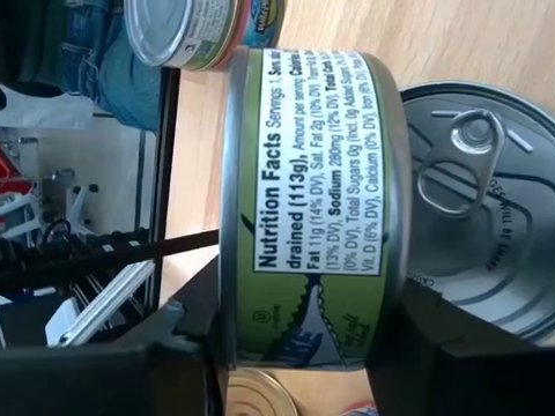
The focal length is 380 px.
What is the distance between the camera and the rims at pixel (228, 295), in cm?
7.6 centimeters

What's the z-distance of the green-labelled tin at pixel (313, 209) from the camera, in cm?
7.2 centimeters

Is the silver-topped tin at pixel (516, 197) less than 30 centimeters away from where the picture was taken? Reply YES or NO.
YES

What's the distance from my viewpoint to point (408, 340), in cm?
7.2 centimeters

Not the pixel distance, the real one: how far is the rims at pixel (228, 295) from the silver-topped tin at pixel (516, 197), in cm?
11.6 centimeters

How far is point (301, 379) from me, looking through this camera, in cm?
26.1 centimeters

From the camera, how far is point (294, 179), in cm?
7.2 centimeters

